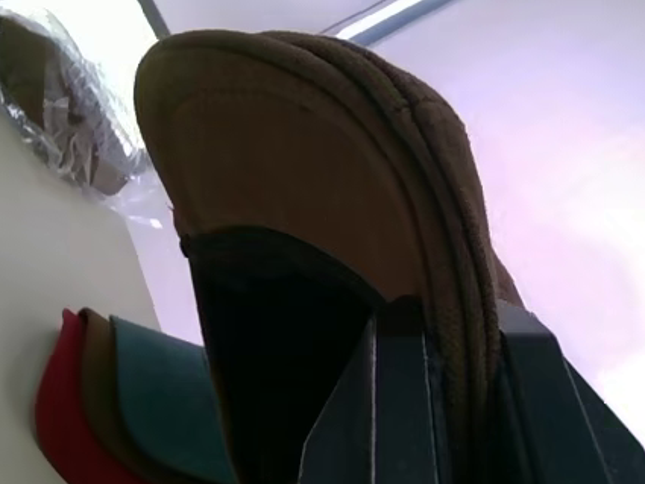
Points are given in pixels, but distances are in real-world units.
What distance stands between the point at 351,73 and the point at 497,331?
4.1cm

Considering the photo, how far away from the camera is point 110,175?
2.301 feet

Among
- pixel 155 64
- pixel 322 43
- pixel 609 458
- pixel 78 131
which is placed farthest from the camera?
pixel 78 131

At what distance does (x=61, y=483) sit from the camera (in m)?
0.38

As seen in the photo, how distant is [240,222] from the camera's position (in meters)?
0.15

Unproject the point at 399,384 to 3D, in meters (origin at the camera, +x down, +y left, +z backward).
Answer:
(0.016, -0.008, -0.064)

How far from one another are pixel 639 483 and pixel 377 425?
0.03m

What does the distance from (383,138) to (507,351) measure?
32 mm

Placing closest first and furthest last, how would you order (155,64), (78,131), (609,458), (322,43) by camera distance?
1. (609,458)
2. (322,43)
3. (155,64)
4. (78,131)

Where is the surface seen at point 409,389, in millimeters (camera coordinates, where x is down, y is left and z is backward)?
(16, -9, -64)

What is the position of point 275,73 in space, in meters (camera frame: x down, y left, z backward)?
(-0.027, 0.007, -0.100)

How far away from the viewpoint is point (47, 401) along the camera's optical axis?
0.40 m

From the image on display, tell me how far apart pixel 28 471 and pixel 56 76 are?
0.41m

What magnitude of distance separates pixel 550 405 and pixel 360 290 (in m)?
0.06

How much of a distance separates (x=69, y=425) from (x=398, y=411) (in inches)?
15.34

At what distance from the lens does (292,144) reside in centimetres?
10.7

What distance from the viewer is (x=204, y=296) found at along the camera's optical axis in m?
0.17

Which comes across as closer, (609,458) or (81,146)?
(609,458)

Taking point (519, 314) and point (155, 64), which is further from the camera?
point (155, 64)

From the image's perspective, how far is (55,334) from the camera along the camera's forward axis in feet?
1.59

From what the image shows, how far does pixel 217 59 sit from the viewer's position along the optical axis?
11.3 cm

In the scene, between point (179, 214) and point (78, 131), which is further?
point (78, 131)

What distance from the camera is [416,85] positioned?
8.5 cm
